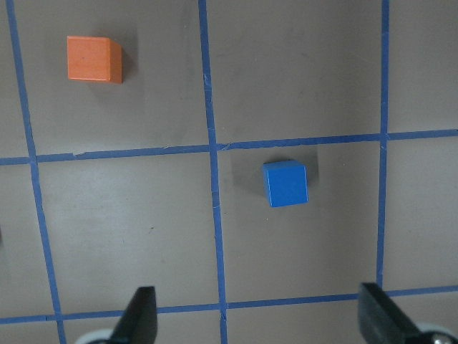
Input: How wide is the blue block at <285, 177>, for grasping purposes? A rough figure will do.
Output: roughly 5 cm
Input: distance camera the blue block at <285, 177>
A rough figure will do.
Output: roughly 41 cm
